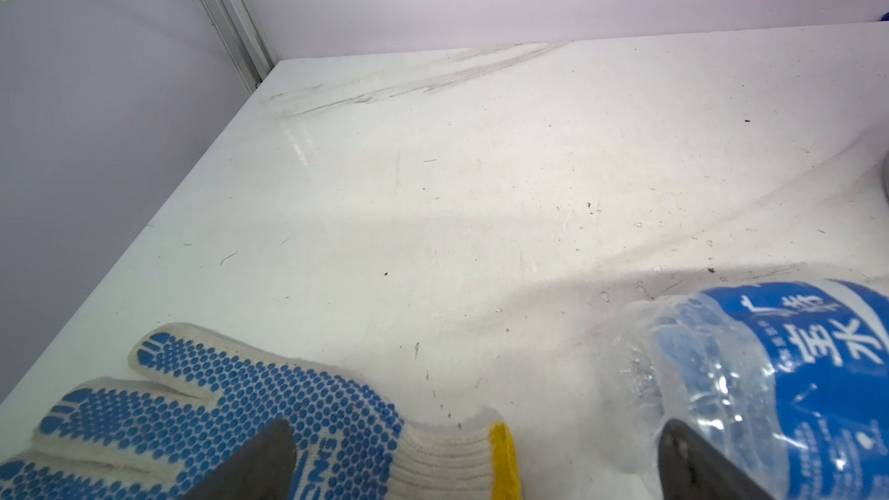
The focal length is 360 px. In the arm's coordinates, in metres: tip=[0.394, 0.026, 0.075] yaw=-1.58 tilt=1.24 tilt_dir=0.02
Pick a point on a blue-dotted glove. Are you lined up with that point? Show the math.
Blue-dotted glove: pixel (398, 492)
Spot straight below the gripper: (488, 489)
Offset right in the picture ≈ -0.033 m
Offset up in the picture ≈ 0.001 m
Picture right, in the arm's axes = (cos(yaw), sin(yaw)) = (cos(-1.58), sin(-1.58)) = (-0.009, -1.000)
Picture up, in the arm's axes = (-sin(yaw), cos(yaw)) = (1.000, -0.009)
Move = offset right × picture right + offset up × picture up = -0.033 × (-0.009, -1.000) + 0.001 × (1.000, -0.009) = (0.001, 0.033) m
Goal = tip + move = (0.394, 0.026) + (0.001, 0.033) = (0.395, 0.059) m
Length of the move = √(0.001² + 0.033²) = 0.033 m
Lined up (within 0.02 m)? 0.033 ≥ 0.02, so no
